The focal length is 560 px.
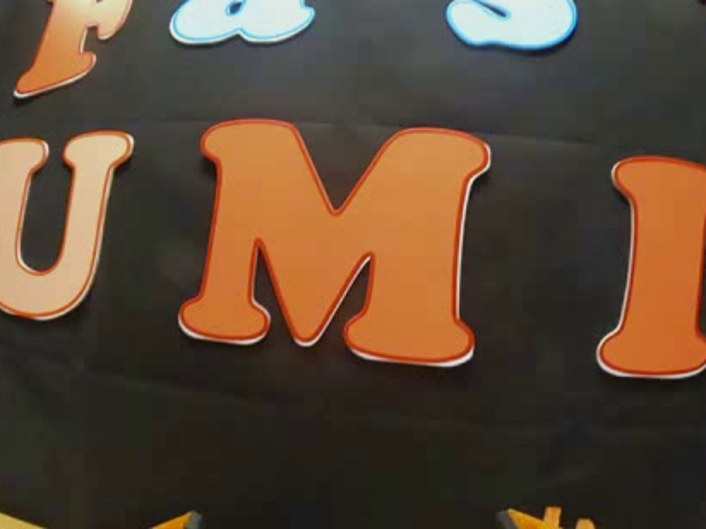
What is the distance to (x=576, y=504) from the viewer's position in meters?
0.528

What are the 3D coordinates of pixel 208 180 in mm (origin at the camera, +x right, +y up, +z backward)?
(-176, 117, -648)

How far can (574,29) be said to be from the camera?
0.639 metres

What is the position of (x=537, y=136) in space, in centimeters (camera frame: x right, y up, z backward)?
(21.5, 17.2, -60.7)

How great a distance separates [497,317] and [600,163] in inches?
9.44

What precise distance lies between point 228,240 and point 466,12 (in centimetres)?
46.5

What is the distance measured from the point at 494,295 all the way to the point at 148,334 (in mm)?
404

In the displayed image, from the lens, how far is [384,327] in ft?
1.909

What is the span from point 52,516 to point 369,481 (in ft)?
1.524

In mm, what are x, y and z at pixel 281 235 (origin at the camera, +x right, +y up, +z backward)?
(-80, 37, -617)

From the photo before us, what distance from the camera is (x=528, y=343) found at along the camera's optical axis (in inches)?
22.11

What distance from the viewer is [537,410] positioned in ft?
1.802

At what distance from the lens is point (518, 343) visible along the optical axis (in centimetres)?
56.3

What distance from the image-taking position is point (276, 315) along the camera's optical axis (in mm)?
605

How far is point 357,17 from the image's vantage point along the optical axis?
691 mm

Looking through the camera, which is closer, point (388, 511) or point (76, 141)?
point (388, 511)

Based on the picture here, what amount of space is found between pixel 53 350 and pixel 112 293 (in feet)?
0.408

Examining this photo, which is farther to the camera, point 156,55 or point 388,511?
point 156,55

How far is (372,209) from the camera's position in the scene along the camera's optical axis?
1.997 feet

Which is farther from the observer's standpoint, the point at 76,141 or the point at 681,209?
the point at 76,141

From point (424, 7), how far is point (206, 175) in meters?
0.392
